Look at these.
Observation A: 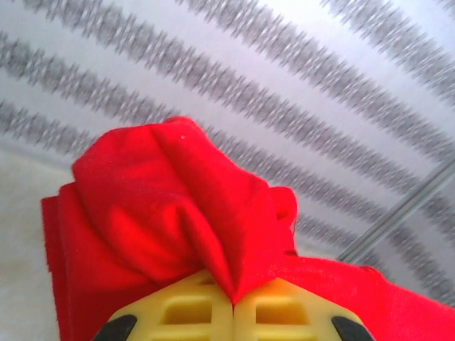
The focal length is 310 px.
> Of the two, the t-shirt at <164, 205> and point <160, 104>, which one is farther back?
point <160, 104>
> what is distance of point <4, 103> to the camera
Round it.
61 cm
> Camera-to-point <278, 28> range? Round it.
61 cm
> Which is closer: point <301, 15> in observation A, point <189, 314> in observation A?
point <189, 314> in observation A
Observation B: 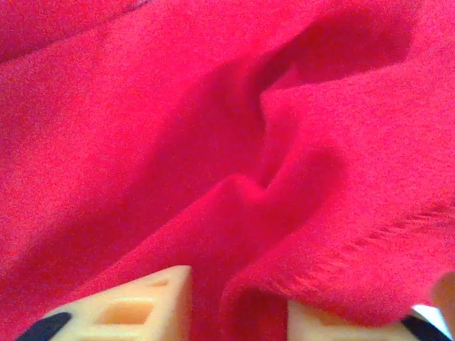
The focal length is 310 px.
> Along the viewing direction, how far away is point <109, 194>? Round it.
11 cm
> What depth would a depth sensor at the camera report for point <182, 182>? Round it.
11 cm
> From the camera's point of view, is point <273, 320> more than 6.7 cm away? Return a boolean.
true
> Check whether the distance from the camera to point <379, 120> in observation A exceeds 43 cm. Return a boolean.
true
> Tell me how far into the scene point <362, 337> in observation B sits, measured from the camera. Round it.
6 cm
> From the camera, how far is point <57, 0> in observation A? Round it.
53 cm
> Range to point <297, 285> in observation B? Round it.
6 cm
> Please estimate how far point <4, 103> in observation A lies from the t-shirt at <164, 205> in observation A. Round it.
69 cm
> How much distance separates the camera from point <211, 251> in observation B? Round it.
10 cm
